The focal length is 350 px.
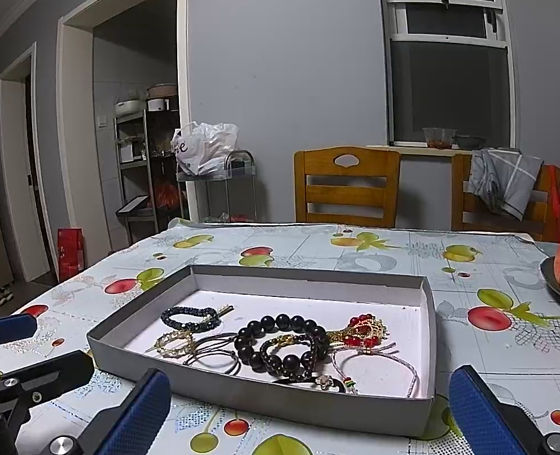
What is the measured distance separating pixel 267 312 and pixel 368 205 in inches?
38.14

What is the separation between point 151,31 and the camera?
8.695 ft

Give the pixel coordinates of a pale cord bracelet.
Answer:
(381, 367)

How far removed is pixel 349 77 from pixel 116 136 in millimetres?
1986

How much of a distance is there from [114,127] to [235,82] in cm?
150.4

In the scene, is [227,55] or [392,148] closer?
[392,148]

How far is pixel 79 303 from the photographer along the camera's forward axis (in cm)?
43.4

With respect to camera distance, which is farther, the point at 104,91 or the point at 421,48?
the point at 104,91

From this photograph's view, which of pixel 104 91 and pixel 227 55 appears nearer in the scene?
pixel 227 55

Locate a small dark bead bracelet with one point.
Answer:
(191, 317)

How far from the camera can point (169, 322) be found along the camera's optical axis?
35.4 cm

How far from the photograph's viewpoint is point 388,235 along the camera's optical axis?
0.628m

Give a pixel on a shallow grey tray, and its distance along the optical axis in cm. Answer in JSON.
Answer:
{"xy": [254, 399], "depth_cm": 21.5}

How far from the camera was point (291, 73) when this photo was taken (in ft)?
4.530

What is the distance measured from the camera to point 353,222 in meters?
1.309

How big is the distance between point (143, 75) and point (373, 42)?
222.1 centimetres

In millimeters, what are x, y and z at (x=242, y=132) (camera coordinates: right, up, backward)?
(-172, 432, -1529)

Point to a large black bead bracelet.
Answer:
[283, 344]

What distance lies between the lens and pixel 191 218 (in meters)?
1.764

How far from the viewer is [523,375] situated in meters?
0.220

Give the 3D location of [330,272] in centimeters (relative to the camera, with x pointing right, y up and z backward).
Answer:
(5.6, -4.9, -38.1)
